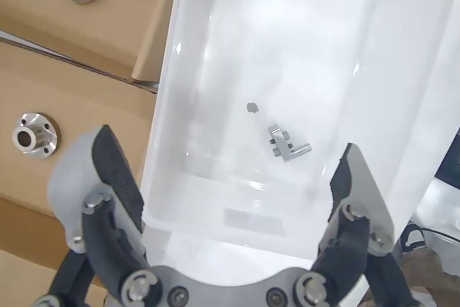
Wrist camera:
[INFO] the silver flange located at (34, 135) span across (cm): 5
